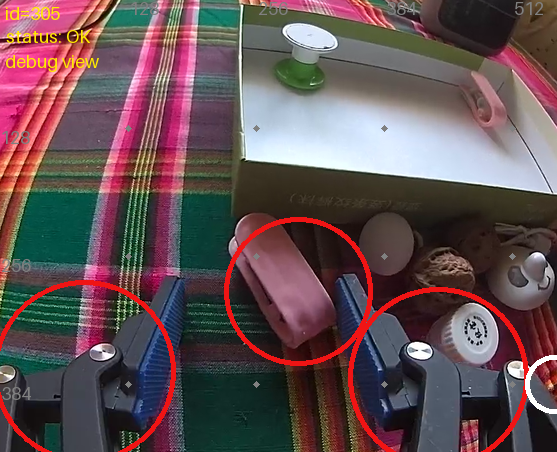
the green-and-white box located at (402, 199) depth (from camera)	0.14 metres
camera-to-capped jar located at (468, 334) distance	0.12 metres
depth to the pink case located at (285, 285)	0.11 metres
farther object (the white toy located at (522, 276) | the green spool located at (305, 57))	the green spool
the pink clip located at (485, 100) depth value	0.23 metres
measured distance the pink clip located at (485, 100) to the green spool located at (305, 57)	0.15 metres
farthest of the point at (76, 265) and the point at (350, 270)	the point at (350, 270)
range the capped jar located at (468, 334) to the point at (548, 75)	0.52 metres
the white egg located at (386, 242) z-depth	0.14 metres
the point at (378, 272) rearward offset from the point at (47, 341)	0.04 metres
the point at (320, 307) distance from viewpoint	0.11 metres
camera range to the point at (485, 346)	0.12 metres
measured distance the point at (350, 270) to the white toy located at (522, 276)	0.09 metres
